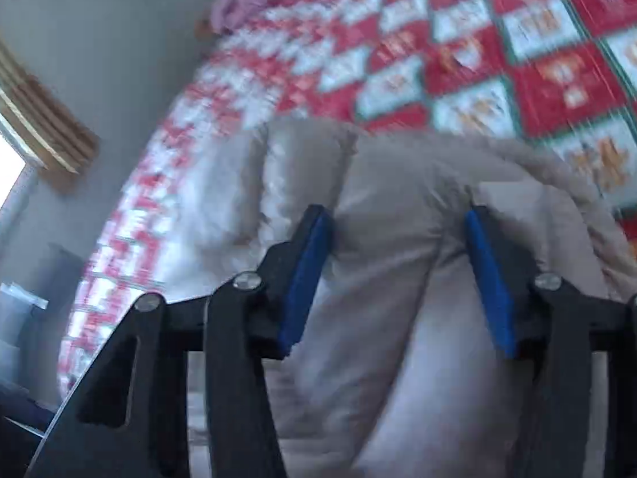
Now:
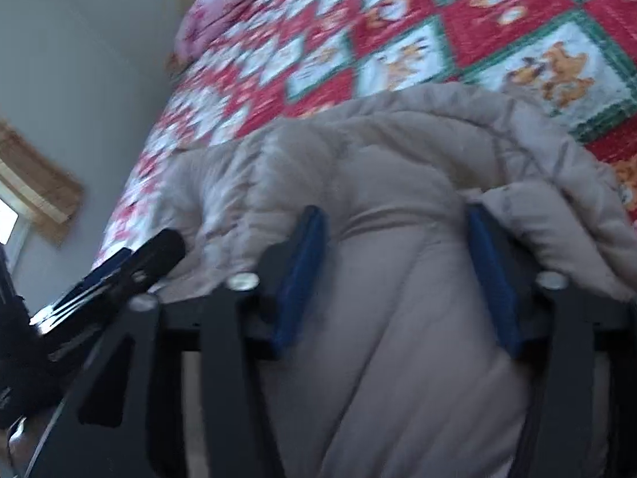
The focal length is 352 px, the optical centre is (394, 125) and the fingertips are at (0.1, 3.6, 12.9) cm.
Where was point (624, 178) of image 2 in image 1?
[636, 253]
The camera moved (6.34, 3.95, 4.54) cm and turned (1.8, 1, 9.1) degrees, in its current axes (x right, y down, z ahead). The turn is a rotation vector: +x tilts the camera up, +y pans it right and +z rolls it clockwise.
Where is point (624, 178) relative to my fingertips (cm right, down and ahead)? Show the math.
Match in image 1: (636, 253)
Lens distortion: too large to triangulate
Estimated depth ≈ 12.6 cm
Right of the camera ≈ 9.8 cm
Down from the camera ≈ 2.3 cm
Offset = (right, down, depth) - fingertips = (9.8, 2.3, 12.6) - (0.1, 3.6, 12.9) = (9.7, -1.3, -0.3) cm
If I closed now, would that point be between the fingertips? no
